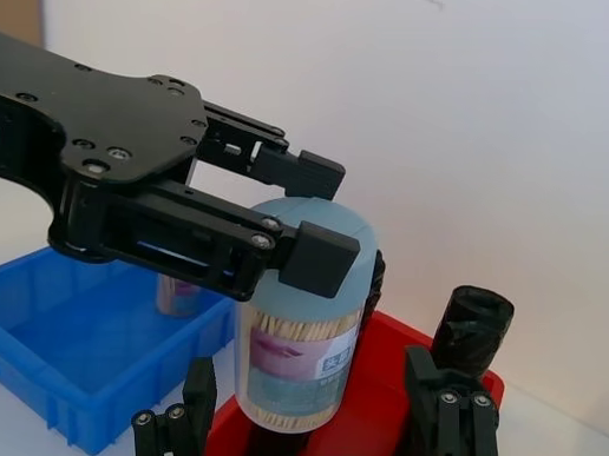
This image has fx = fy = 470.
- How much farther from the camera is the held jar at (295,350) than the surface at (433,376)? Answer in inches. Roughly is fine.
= 1
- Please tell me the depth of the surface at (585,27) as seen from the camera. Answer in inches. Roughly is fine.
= 15
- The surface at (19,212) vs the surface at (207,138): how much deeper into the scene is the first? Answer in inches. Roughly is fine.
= 16
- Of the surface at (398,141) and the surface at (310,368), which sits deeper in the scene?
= surface at (398,141)
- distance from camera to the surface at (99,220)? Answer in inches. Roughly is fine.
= 5
